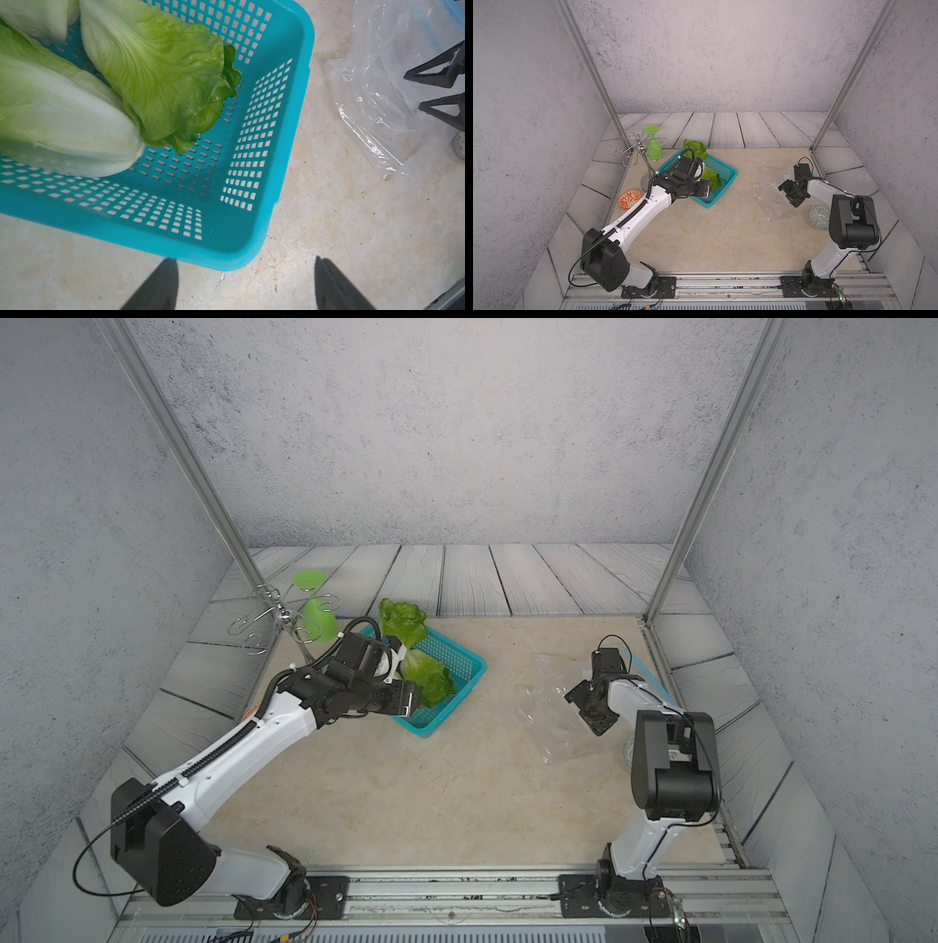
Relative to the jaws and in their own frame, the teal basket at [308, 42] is 7.3 centimeters right, 7.7 centimeters up and 19.0 centimeters forward.
